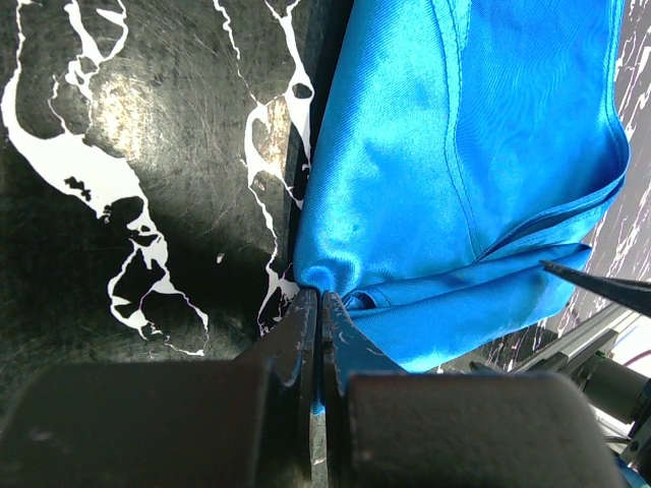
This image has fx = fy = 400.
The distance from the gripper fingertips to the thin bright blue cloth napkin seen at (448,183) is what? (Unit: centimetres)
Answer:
8.2 cm away.
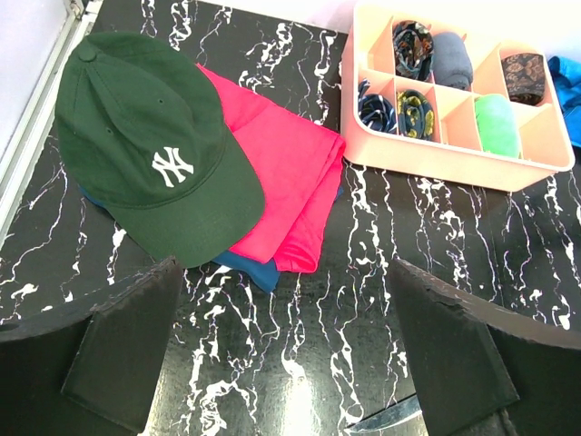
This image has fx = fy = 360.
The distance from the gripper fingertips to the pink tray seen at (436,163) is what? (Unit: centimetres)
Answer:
38.2 cm away.
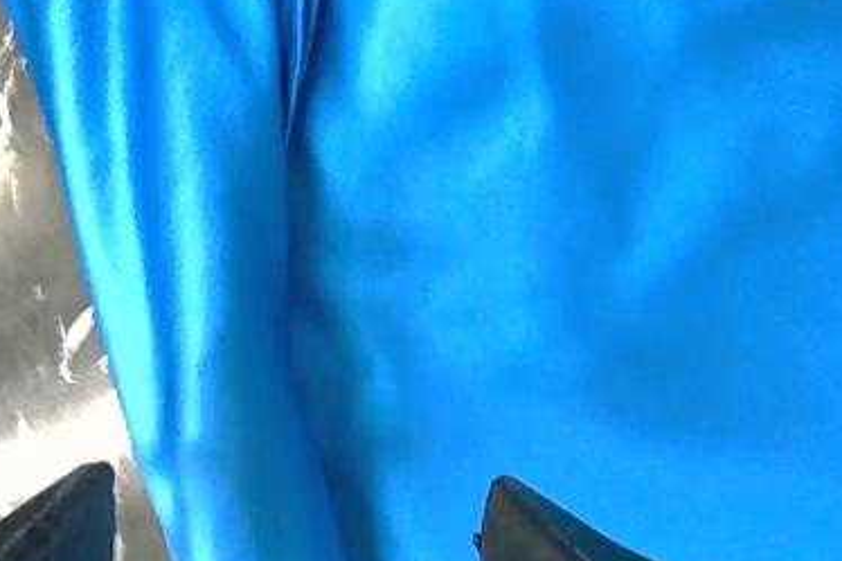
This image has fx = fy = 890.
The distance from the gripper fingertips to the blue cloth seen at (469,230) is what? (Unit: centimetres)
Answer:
6.0 cm away.
